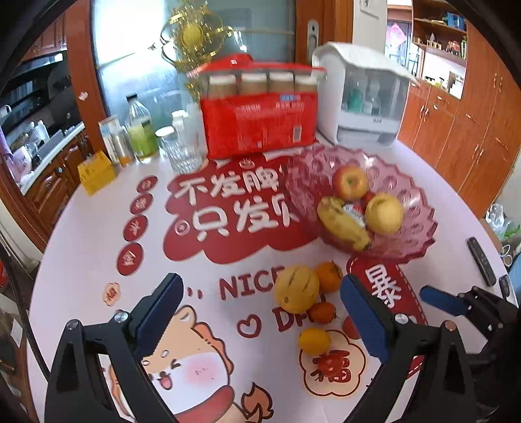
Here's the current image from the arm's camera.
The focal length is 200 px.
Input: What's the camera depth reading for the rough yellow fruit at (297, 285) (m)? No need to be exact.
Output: 0.20 metres
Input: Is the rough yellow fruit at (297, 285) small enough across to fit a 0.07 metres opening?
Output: yes
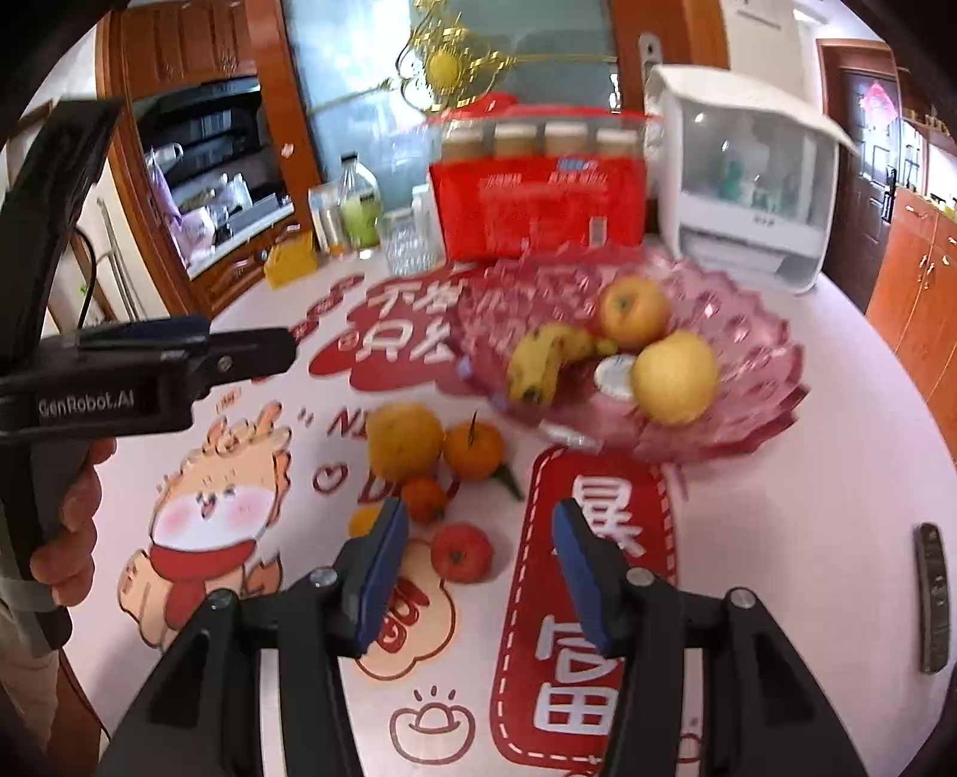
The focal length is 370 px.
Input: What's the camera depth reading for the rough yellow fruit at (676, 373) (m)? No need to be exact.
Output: 0.21 metres
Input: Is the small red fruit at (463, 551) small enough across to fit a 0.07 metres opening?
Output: yes
